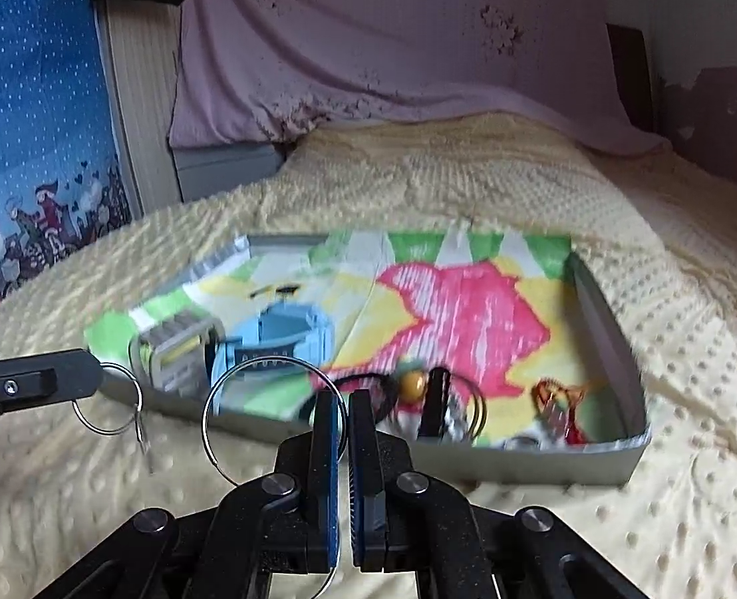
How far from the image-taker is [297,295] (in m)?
0.365

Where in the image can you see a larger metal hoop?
(232, 415)

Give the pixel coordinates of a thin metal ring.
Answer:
(112, 402)

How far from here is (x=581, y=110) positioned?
1.286m

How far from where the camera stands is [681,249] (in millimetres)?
528

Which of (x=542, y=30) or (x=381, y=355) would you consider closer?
(x=381, y=355)

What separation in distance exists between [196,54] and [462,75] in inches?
40.17

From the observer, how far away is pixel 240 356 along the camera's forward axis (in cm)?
22.1

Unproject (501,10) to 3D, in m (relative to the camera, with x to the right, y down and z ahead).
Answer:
(0.540, -1.106, 1.235)

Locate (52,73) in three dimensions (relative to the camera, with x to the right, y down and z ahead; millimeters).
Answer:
(-818, -604, 710)

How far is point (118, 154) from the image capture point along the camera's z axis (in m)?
1.053

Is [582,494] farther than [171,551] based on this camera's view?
Yes

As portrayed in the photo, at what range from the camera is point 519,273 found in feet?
1.166

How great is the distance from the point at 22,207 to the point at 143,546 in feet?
3.406

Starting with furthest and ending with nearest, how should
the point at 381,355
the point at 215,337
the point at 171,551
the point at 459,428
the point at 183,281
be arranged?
the point at 183,281 > the point at 381,355 > the point at 215,337 > the point at 459,428 > the point at 171,551

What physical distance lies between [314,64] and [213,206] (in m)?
0.960

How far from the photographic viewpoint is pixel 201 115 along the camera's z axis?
1.266 meters

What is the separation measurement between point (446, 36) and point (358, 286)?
1.398 metres

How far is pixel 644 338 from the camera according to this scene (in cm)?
26.3
